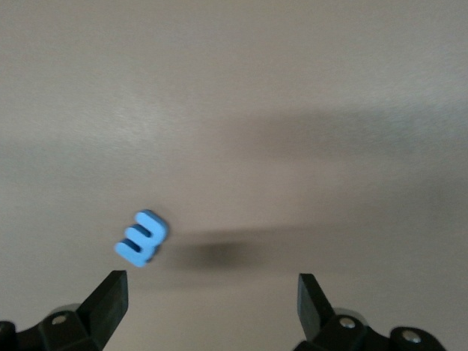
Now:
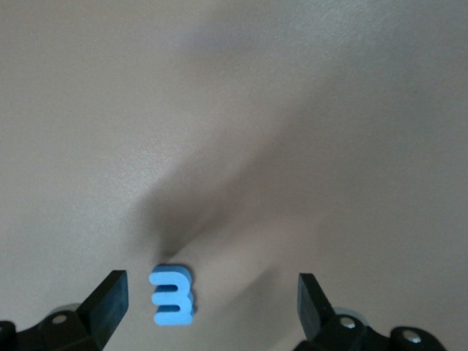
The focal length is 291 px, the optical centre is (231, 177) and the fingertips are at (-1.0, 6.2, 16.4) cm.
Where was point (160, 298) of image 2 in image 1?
[132, 233]
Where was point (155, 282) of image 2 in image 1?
[138, 220]
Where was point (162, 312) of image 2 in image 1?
[126, 245]
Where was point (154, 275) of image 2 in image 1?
[141, 215]
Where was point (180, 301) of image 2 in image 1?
[145, 246]
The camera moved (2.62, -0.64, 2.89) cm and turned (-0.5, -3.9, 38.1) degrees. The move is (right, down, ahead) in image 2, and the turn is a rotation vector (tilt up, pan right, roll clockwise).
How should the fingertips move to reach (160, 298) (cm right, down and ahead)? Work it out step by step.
Match in image 1: (132, 233)
Lens distortion: small
With the camera's turn undone = (132, 233) rotated by (0.5, 3.9, -38.1) degrees = (206, 272)
Disparity in x = 206 - 160 = 46 px
Pixels from centre = 206 - 231 = -25 px
Depth = (focal length · move right - pixels from centre · move ahead) / disparity = (291 · 2.62 - (-25) · 2.89) / 46 = (762.42 - (-72.25)) / 46 = 834.67 / 46 = 18.1 cm
Right of the camera = (x - centre x) · depth / focal length = (160 - 231) · 18.1 / 291 = -4.4 cm
Down from the camera = (y - centre y) · depth / focal length = (298 - 177) · 18.1 / 291 = 7.5 cm
Offset = (right, down, depth) - fingertips = (-4.4, 7.5, 18.1) - (-1.0, 6.2, 16.4) = (-3.4, 1.3, 1.7) cm
Would the fingertips close on that exact spot? no
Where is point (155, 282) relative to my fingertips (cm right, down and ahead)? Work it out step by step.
Match in image 1: (138, 220)
Lens distortion: small
With the camera's turn undone = (138, 220) rotated by (0.5, 3.9, -38.1) degrees = (203, 258)
Disparity in x = 203 - 155 = 48 px
Pixels from centre = 203 - 231 = -28 px
Depth = (focal length · move right - pixels from centre · move ahead) / disparity = (291 · 2.62 - (-28) · 2.89) / 48 = (762.42 - (-80.92)) / 48 = 843.34 / 48 = 17.6 cm
Right of the camera = (x - centre x) · depth / focal length = (155 - 231) · 17.6 / 291 = -4.6 cm
Down from the camera = (y - centre y) · depth / focal length = (282 - 177) · 17.6 / 291 = 6.4 cm
Offset = (right, down, depth) - fingertips = (-4.6, 6.4, 17.6) - (-1.0, 6.2, 16.4) = (-3.6, 0.2, 1.2) cm
Would the fingertips close on that exact spot? maybe
